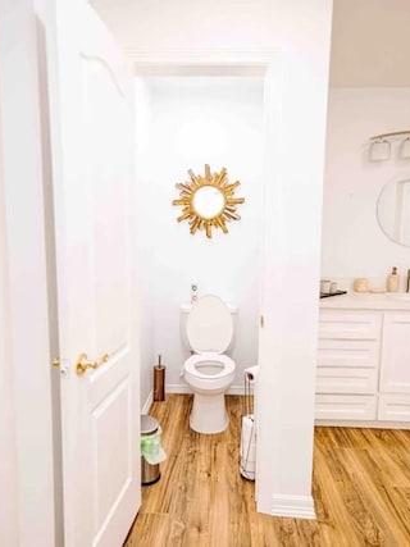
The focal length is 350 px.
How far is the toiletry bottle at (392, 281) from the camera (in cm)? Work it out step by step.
Edges: (393, 266), (392, 292)
Actual span ≈ 20.9 cm
Span in pixels = sqrt((393 - 392)^2 + (292 - 266)^2) = 26 px
Distance = focal length * actual span / span in pixels = 350 * 20.9 / 26 = 281.3 cm
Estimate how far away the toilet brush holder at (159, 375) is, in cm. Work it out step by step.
Edges: (159, 354), (159, 402)
Actual span ≈ 39.6 cm
Span in pixels = 402 - 354 = 48 px
Distance = focal length * actual span / span in pixels = 350 * 39.6 / 48 = 288.8 cm
